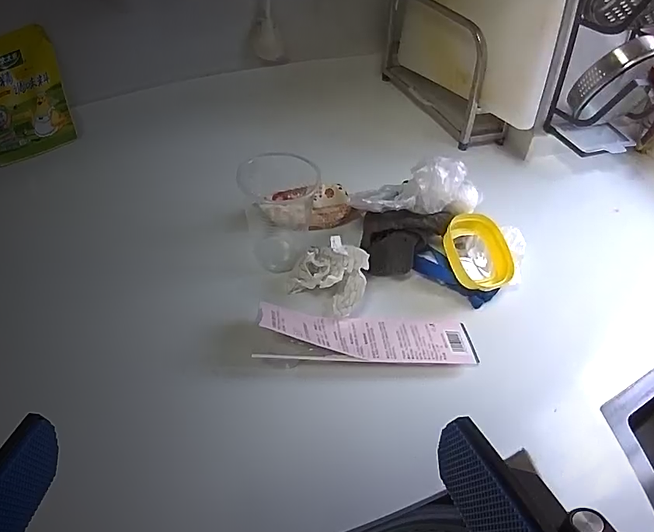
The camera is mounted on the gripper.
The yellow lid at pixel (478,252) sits 44.6 centimeters from the camera.
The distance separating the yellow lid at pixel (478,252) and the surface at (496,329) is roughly 7.6 centimeters.
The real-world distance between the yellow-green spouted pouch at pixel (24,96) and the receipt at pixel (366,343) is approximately 52.2 centimeters.
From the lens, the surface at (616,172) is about 63.2 centimeters away.
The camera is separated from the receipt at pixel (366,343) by 38.4 centimeters.
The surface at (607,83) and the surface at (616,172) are 21.0 centimeters apart.
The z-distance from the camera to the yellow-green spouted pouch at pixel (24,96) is 50.2 centimeters.
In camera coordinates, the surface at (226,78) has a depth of 63.7 centimeters.
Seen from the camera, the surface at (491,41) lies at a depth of 50.4 centimeters.
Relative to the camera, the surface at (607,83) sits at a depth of 46.8 centimeters.
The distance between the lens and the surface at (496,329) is 41.6 centimeters.
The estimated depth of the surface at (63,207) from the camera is 47.9 centimeters.
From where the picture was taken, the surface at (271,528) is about 28.4 centimeters away.
